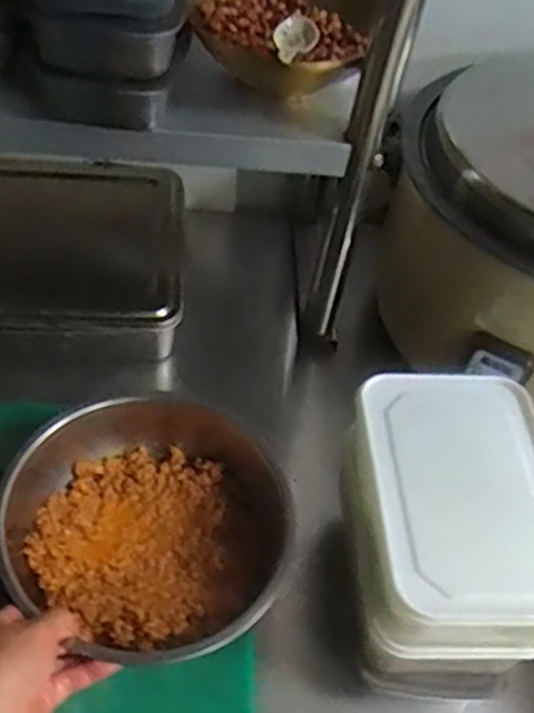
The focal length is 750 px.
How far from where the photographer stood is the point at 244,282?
1.14 m

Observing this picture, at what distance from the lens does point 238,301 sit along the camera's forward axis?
1.15 metres

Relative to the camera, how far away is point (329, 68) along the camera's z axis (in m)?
0.67

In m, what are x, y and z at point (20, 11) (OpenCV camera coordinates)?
(-0.208, -0.291, 0.626)

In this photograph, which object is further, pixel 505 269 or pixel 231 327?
pixel 231 327

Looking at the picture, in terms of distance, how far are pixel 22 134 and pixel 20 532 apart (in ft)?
1.18

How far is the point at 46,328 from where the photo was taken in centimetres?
80.7

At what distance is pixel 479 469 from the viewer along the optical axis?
608 millimetres

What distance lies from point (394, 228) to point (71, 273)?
0.40 metres

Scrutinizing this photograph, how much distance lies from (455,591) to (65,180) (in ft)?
2.33

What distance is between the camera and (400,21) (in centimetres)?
62.9

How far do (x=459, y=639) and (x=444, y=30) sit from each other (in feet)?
2.06

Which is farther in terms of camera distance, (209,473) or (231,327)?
(231,327)

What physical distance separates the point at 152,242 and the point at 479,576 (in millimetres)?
566

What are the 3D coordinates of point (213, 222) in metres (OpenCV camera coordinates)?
(-0.078, -0.192, 1.084)

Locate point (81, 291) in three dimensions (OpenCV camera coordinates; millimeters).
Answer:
(-235, -82, 940)

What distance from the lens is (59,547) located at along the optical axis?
0.66m

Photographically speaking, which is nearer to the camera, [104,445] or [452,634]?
[452,634]

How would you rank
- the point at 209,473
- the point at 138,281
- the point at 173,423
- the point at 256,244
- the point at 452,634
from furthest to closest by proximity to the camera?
the point at 256,244, the point at 138,281, the point at 173,423, the point at 209,473, the point at 452,634

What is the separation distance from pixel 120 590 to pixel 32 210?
0.55 metres

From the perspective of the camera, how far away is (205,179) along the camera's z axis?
1.02 m

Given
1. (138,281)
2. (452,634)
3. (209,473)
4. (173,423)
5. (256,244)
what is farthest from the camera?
(256,244)

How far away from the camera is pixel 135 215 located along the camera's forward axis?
94.2 centimetres
